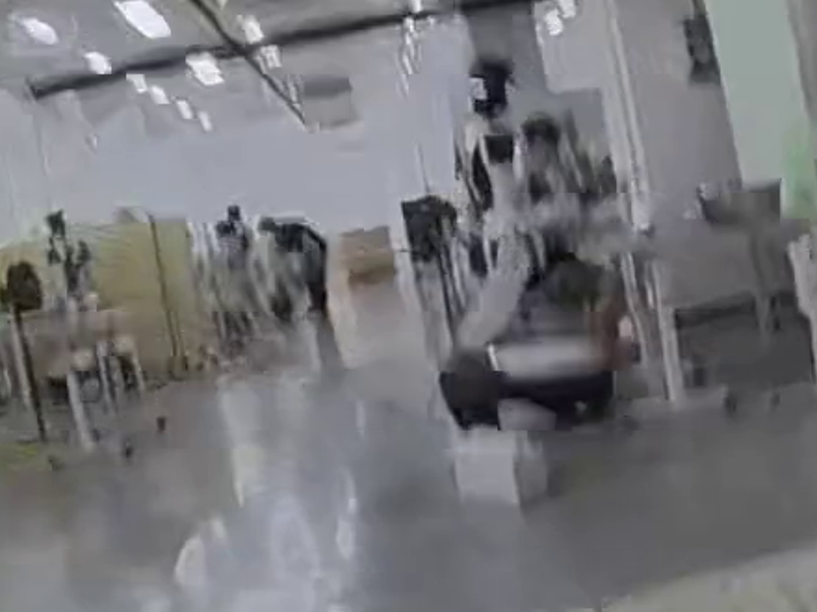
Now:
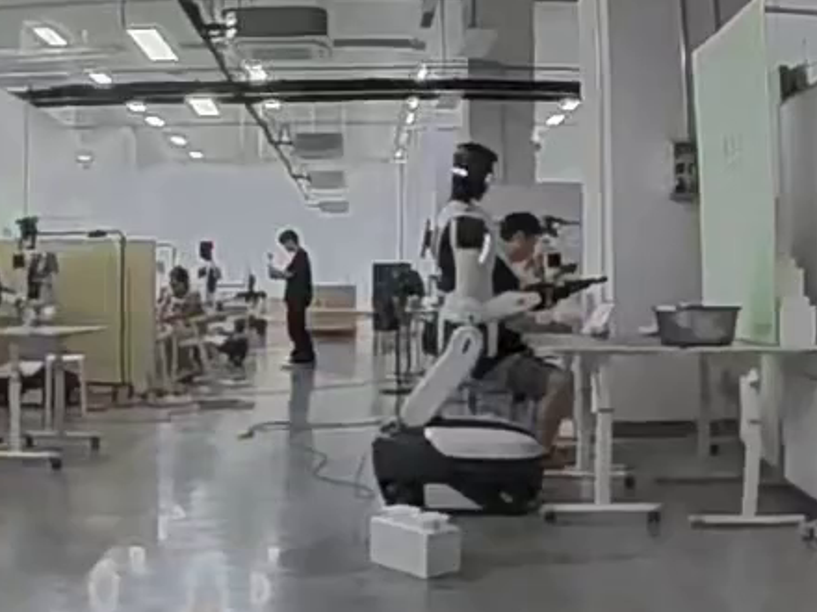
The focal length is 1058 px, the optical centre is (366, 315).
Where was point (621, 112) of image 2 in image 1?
[623, 2]
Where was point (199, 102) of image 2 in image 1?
[200, 66]
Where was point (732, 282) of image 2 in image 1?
[768, 155]
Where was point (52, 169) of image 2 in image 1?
[67, 159]
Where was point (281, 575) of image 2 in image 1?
[367, 524]
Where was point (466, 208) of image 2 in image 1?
[491, 122]
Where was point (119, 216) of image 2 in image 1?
[142, 193]
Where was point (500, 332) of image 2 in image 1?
[545, 242]
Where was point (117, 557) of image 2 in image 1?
[201, 534]
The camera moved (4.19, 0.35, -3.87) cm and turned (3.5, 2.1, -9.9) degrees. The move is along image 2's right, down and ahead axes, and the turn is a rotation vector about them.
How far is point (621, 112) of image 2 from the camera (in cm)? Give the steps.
In image 1: (623, 2)
Lens distortion: too large to triangulate
Estimated depth ≈ 628.9 cm
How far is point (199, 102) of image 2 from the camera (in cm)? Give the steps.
In image 1: (200, 66)
Lens distortion: small
With the camera's turn undone = (200, 66) rotated by (-3.5, -2.1, 9.9) degrees = (202, 104)
Disparity in x = 202 − 199 = 3 px, too small to triangulate
Estimated depth ≈ 788.4 cm
